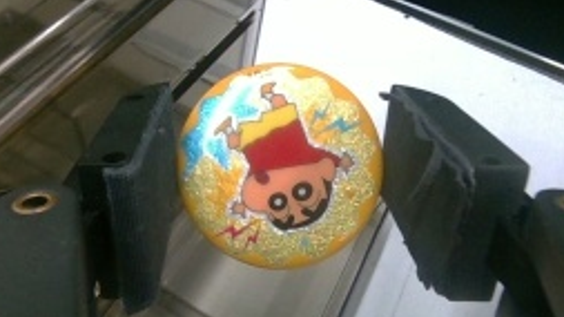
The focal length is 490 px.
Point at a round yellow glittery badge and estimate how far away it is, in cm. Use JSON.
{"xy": [277, 148], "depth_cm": 9.2}
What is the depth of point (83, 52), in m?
0.089
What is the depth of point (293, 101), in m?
0.094
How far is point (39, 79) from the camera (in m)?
0.084
